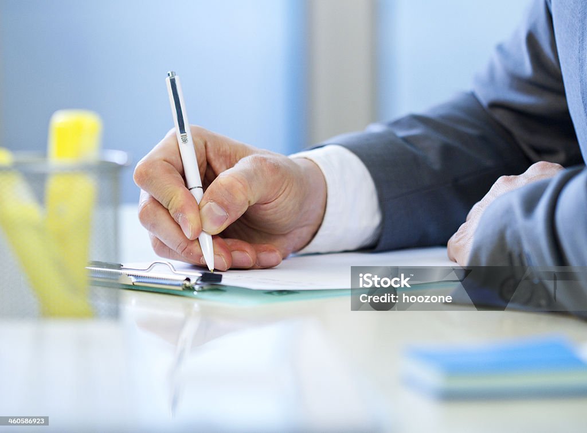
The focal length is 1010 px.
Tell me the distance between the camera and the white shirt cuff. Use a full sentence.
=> The white shirt cuff appears at a camera distance of 0.805 m.
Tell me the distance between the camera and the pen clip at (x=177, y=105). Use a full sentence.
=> The pen clip at (x=177, y=105) appears at a camera distance of 0.698 m.
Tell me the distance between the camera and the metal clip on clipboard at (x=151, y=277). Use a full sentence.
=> The metal clip on clipboard at (x=151, y=277) appears at a camera distance of 0.625 m.
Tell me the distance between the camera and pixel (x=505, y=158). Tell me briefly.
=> Pixel (x=505, y=158) appears at a camera distance of 0.856 m.
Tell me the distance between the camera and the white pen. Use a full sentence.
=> The white pen appears at a camera distance of 0.711 m.
